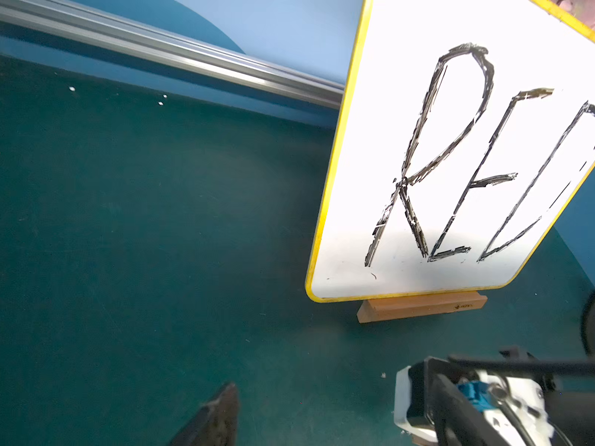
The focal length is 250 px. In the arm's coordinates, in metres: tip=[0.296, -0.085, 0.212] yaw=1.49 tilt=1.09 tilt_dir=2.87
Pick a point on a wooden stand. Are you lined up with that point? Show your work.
Wooden stand: at (388, 309)
Spot straight below the gripper: (263, 401)
Gap right in the image ≈ 0.124 m
Gap up in the image ≈ 0.085 m
Image right, in the arm's axes = (cos(yaw), sin(yaw)) = (cos(1.49), sin(1.49)) = (0.081, 0.997)
Image up, in the arm's axes = (-sin(yaw), cos(yaw)) = (-0.997, 0.081)
Move = gap right × image right + gap up × image up = 0.124 × (0.081, 0.997) + 0.085 × (-0.997, 0.081) = (-0.075, 0.131) m
New position = tip + move = (0.296, -0.085) + (-0.075, 0.131) = (0.221, 0.046) m
Distance to move = √((-0.075)² + 0.131²) = 0.151 m
Lined up (within 0.02 m)? 0.151 ≥ 0.02, so no
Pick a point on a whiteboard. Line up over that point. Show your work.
Whiteboard: at (492, 98)
Spot straight below the gripper: (263, 401)
Gap right in the image ≈ 0.132 m
Gap up in the image ≈ 0.201 m
Image right, in the arm's axes = (cos(yaw), sin(yaw)) = (cos(1.49), sin(1.49)) = (0.081, 0.997)
Image up, in the arm's axes = (-sin(yaw), cos(yaw)) = (-0.997, 0.081)
Move = gap right × image right + gap up × image up = 0.132 × (0.081, 0.997) + 0.201 × (-0.997, 0.081) = (-0.190, 0.148) m
New position = tip + move = (0.296, -0.085) + (-0.190, 0.148) = (0.106, 0.063) m
Distance to move = √((-0.190)² + 0.148²) = 0.241 m
Lined up before moving (within 0.02 m)? 0.241 ≥ 0.02, so no
